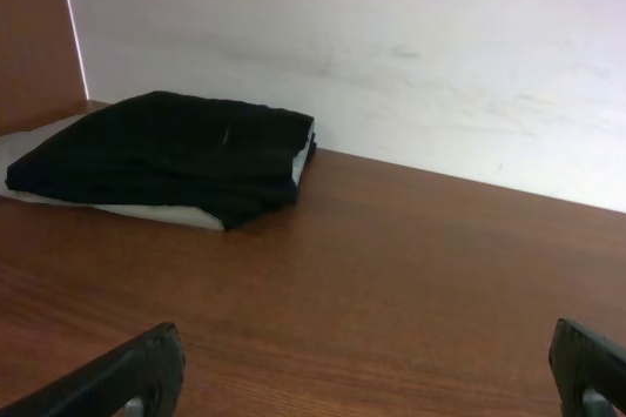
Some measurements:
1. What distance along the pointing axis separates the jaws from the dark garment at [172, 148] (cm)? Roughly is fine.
34 cm
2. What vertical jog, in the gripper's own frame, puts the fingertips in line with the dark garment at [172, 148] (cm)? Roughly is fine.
6 cm down
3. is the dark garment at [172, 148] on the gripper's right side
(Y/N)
N
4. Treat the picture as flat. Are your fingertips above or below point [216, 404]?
above
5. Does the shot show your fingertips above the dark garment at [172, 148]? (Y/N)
N
